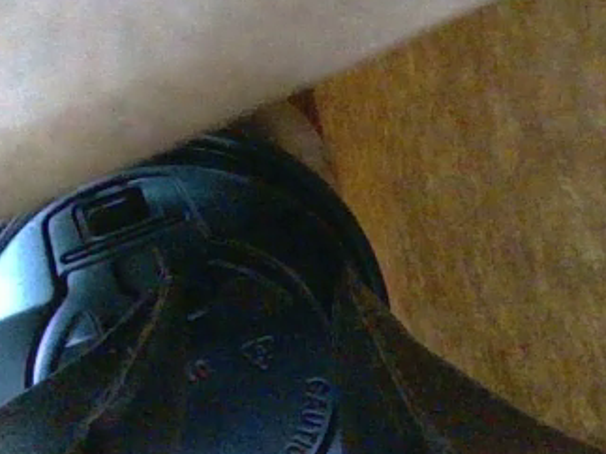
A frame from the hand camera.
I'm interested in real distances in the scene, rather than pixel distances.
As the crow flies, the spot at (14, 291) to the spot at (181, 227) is 32 millimetres.
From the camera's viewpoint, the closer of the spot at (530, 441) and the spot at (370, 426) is the spot at (530, 441).
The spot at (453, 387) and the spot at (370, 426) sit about 14 millimetres from each other.
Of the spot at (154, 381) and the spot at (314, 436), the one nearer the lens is the spot at (154, 381).
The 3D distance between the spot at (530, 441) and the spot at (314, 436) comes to 86 millimetres.
